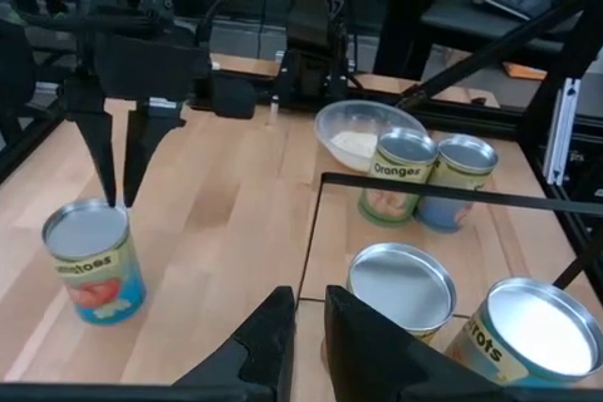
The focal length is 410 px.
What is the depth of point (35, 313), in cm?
37.9
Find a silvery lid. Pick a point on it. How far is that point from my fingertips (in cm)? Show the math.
Where the fingertips would meet: at (306, 301), depth ≈ 11.0 cm
Silvery lid: at (86, 231), depth ≈ 31.6 cm
Forward = object depth - fingertip depth = 31.6 - 11.0 = 20.6 cm
Right of the fingertips ≈ -15.2 cm
Down from the fingertips ≈ -1.8 cm
Total distance = √(forward² + right² + down²) = √(20.6² + (-15.2)² + (-1.8)²) = 25.7 cm
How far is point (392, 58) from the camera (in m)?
0.956
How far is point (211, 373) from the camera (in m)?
0.061
